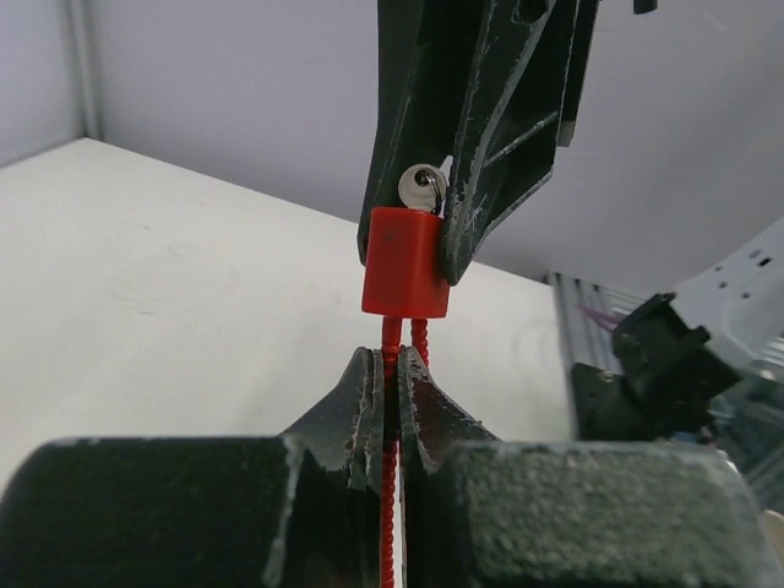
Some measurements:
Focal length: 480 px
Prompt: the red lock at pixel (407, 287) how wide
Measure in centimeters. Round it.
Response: Roughly 2 cm.

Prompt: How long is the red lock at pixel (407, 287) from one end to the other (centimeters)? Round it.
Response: Roughly 3 cm.

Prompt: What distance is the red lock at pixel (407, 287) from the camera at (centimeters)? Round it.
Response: Roughly 13 cm.

